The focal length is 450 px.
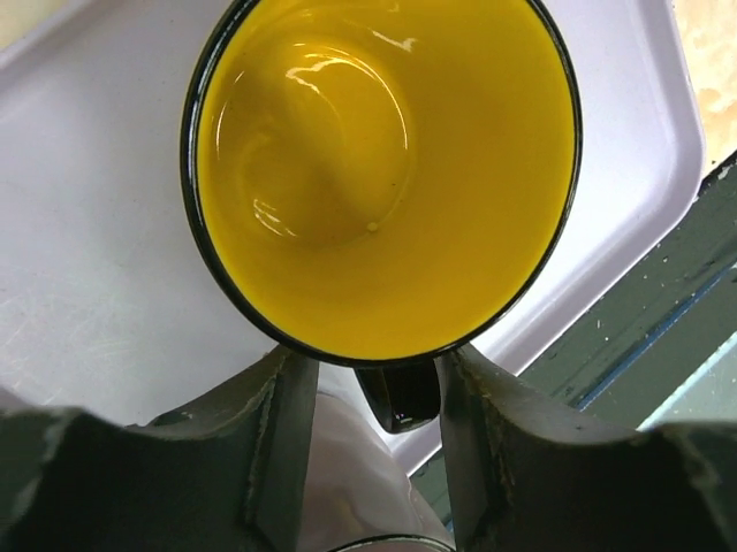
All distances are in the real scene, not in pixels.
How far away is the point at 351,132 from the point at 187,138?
92 mm

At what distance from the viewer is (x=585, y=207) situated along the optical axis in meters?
0.225

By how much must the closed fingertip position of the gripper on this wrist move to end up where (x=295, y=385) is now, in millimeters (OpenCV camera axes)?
(-20, 8, -38)

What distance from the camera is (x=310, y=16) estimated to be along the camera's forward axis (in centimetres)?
13.3

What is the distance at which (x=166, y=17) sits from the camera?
0.453ft

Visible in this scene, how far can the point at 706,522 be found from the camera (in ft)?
0.103

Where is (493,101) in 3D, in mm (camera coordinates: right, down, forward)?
(31, -45, 116)

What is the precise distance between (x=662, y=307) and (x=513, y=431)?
0.848ft

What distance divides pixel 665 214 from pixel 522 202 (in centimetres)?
17.6

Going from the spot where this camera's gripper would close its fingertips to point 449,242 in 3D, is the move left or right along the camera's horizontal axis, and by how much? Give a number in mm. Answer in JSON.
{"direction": "right", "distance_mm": 21}

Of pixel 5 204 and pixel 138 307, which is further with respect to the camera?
pixel 138 307

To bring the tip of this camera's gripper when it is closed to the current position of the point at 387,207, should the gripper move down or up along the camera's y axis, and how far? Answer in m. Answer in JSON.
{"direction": "up", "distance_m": 0.045}

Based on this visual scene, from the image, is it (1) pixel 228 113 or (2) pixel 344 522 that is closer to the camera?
(2) pixel 344 522

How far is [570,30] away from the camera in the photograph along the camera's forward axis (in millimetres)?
192

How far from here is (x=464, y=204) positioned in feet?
0.435

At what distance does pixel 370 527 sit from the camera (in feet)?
0.401

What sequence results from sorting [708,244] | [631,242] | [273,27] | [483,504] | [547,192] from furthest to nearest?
[708,244]
[631,242]
[273,27]
[547,192]
[483,504]

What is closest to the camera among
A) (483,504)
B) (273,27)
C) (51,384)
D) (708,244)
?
(483,504)

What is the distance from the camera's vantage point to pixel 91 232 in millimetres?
148

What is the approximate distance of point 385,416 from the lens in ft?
0.423

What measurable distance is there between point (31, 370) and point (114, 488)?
14.5 cm

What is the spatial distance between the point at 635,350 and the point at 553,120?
0.222 m

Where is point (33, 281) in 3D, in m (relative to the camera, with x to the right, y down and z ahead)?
(-0.112, 0.001, 0.146)

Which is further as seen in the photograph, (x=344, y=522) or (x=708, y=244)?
(x=708, y=244)

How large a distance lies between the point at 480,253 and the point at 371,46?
0.076 m

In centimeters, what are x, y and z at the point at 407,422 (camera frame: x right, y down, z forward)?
(0.9, 4.1, 12.6)

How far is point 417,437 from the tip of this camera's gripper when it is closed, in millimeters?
105
